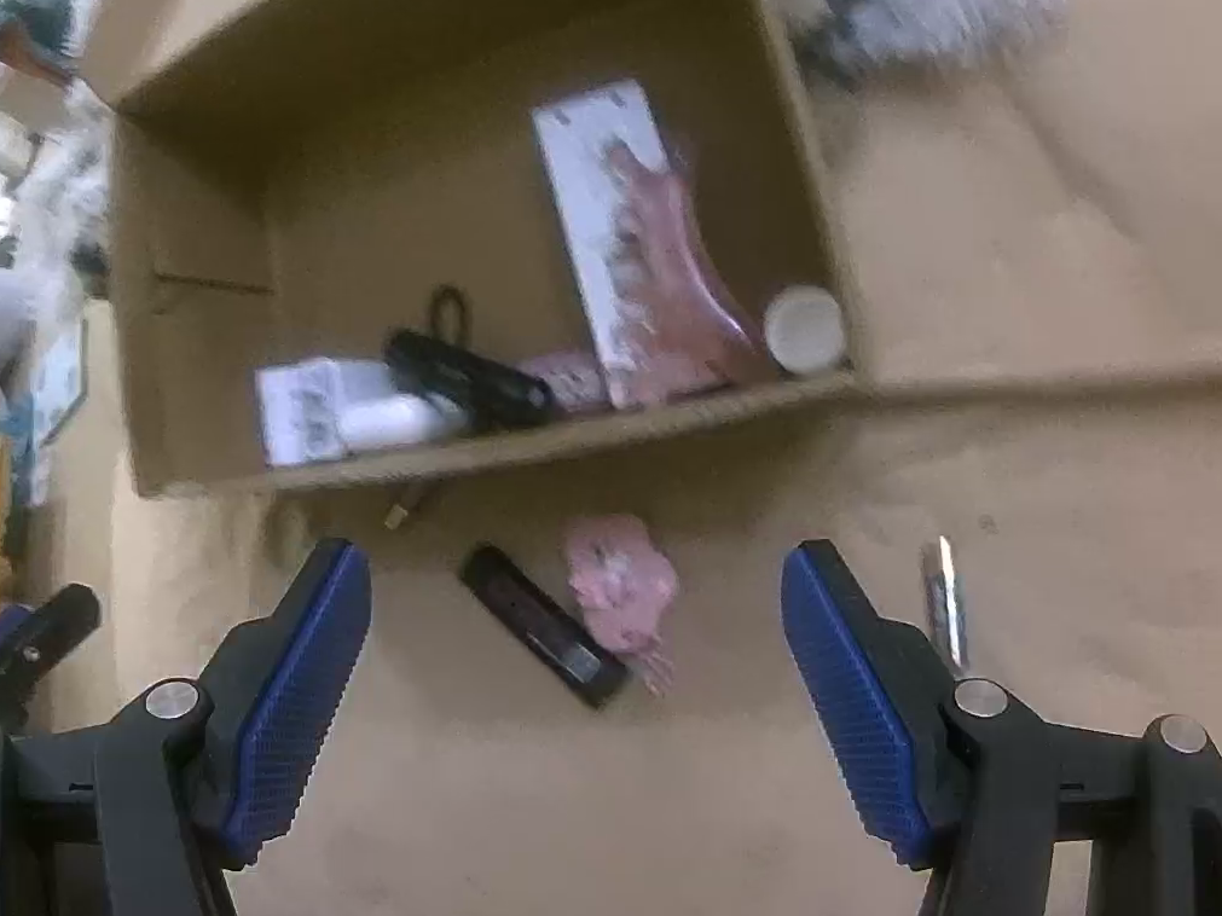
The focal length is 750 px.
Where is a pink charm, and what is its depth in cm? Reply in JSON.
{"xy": [623, 584], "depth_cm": 24.9}
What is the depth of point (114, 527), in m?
0.410
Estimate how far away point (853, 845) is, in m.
0.192
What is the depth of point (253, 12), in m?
0.247
